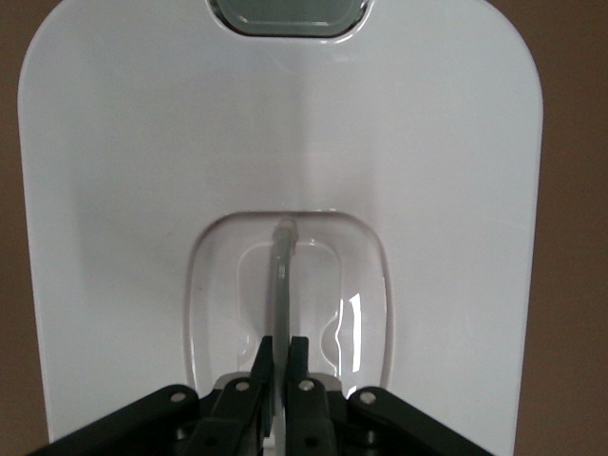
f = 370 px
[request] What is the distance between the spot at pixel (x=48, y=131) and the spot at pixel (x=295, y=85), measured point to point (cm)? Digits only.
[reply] 11.1
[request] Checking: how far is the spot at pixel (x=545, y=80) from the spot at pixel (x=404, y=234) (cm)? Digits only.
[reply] 9.6
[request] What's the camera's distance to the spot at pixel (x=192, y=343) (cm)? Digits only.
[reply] 17.8
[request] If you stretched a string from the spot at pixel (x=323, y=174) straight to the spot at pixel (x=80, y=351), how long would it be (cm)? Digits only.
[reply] 14.6
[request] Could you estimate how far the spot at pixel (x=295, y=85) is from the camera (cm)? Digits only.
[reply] 16.0
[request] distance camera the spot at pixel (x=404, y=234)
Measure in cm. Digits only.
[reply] 17.0
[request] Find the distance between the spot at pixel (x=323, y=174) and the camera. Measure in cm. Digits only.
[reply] 16.3
